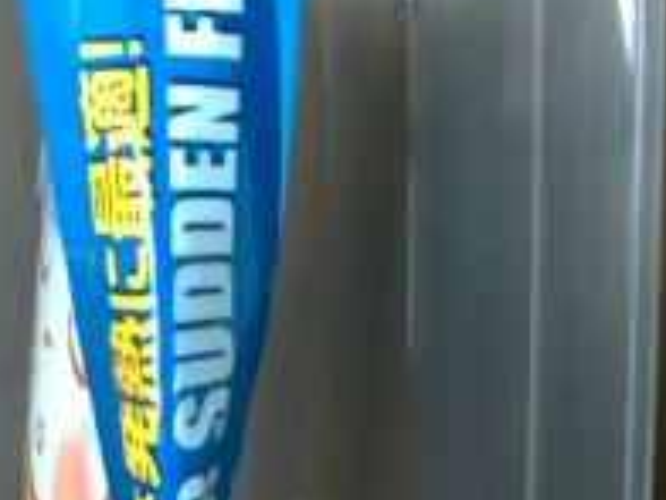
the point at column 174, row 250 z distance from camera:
7.9 centimeters
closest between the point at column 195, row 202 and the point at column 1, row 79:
the point at column 195, row 202
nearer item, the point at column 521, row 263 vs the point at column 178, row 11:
the point at column 178, row 11
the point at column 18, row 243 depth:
26.1 centimeters
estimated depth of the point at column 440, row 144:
28.5 centimeters
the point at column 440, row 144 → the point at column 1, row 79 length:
11.0 centimeters
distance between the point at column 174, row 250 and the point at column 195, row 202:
0.4 centimeters
